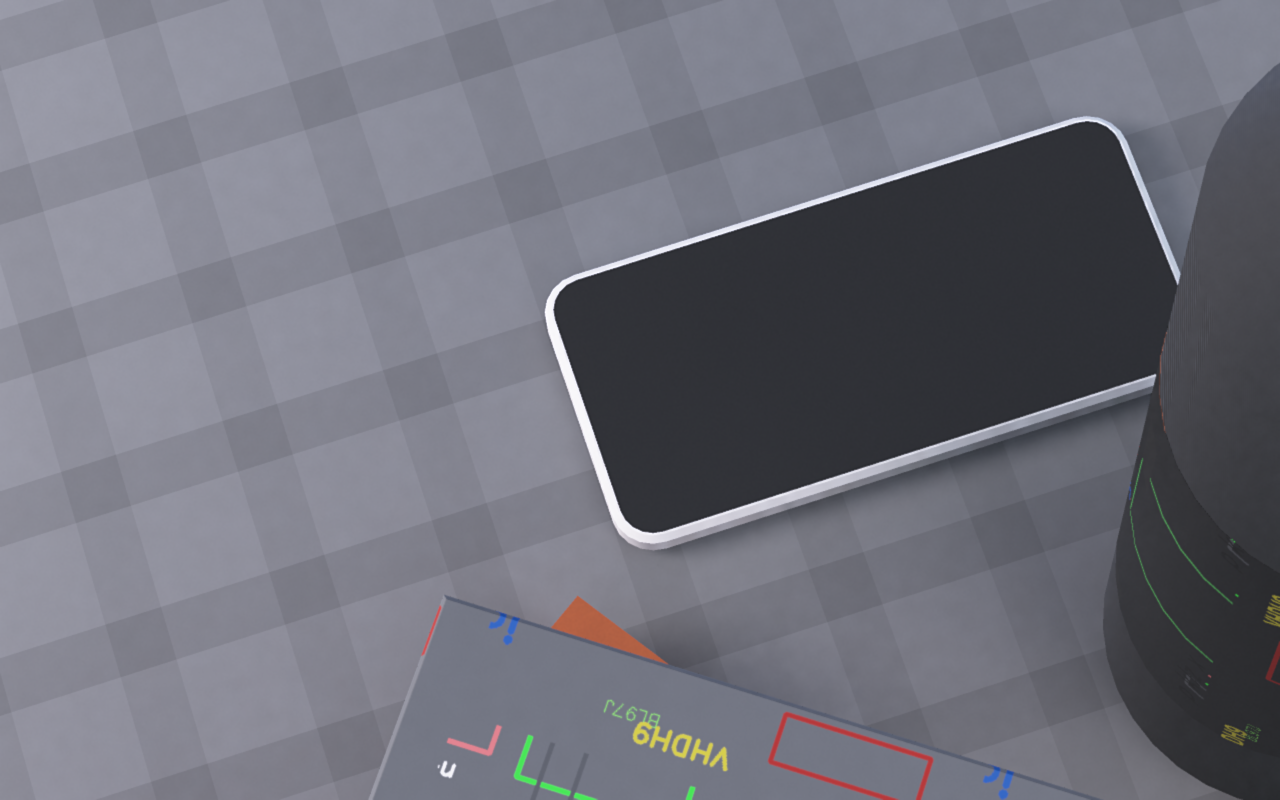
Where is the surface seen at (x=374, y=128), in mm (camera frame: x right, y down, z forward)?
(-65, -67, 980)

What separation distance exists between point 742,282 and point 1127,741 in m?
0.143

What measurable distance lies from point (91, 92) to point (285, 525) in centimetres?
12.5

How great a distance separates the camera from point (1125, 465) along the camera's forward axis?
942 millimetres

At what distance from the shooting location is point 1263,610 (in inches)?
31.20

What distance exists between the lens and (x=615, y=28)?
98.7 cm

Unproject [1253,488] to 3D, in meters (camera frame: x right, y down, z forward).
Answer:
(0.114, 0.016, 0.742)

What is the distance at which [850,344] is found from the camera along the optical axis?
37.28 inches

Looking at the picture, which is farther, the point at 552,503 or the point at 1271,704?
the point at 552,503

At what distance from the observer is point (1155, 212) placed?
0.958m

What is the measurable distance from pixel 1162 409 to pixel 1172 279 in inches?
6.81

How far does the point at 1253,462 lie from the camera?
0.732 m

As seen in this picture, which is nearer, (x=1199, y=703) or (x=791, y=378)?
(x=1199, y=703)

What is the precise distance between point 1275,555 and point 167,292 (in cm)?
31.7

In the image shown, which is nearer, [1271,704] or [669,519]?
[1271,704]

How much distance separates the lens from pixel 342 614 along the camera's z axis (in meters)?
0.937

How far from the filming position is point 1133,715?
36.16 inches
